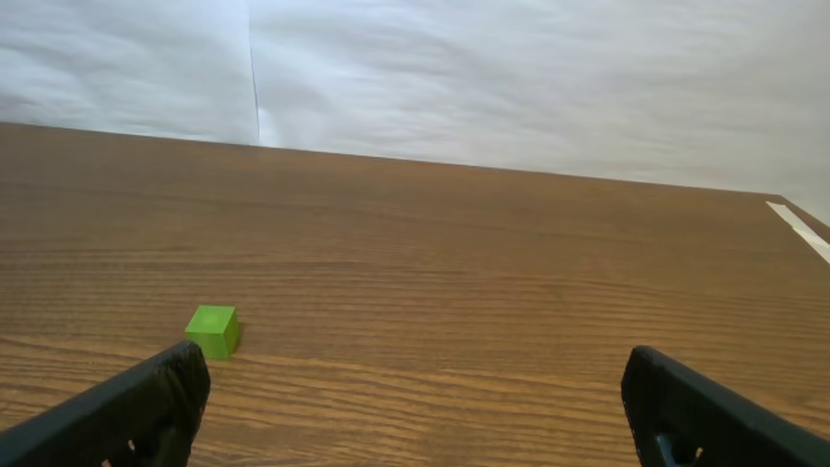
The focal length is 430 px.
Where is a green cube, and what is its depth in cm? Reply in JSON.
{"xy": [212, 331], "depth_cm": 29.6}
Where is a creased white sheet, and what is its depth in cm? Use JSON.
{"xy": [122, 66], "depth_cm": 57.5}
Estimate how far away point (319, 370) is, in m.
0.305
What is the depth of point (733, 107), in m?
0.588
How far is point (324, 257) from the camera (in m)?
0.421
